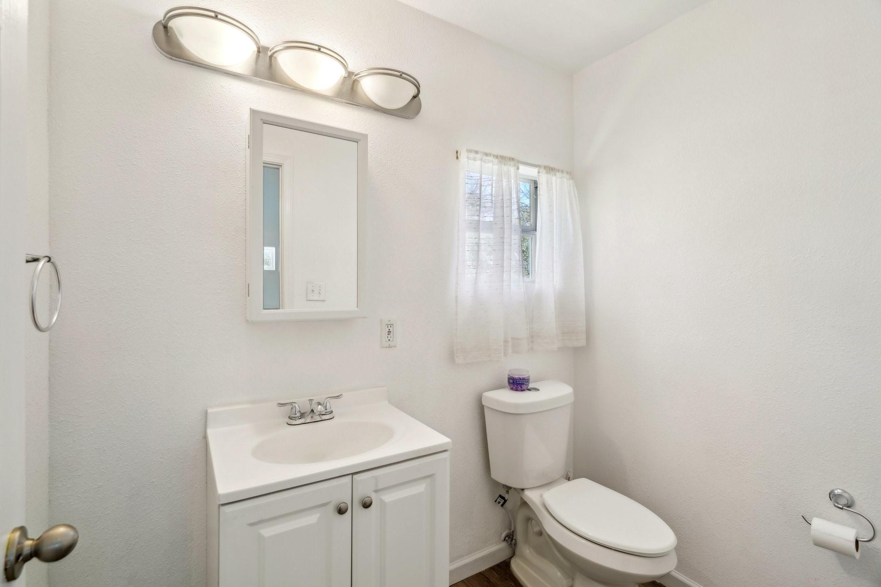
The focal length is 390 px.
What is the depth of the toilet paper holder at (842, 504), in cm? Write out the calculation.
Edge pixels: (802, 515), (874, 539)
Physical size ≈ 23.9 cm
Apparent size = √((874 − 802)² + (539 − 515)²) = 76 px
Distance from the camera = focal length × physical size ÷ apparent size = 390 × 23.9 ÷ 76 = 122.6 cm
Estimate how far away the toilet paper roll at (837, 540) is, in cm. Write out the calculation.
Edge pixels: (810, 530), (858, 544)
Physical size ≈ 15.9 cm
Apparent size = √((858 − 810)² + (544 − 530)²) = 50 px
Distance from the camera = focal length × physical size ÷ apparent size = 390 × 15.9 ÷ 50 = 124.0 cm
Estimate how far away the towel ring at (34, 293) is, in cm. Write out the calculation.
Edge pixels: (41, 255), (48, 331)
Physical size ≈ 16.1 cm
Apparent size = √((48 − 41)² + (331 − 255)²) = 76 px
Distance from the camera = focal length × physical size ÷ apparent size = 390 × 16.1 ÷ 76 = 82.6 cm
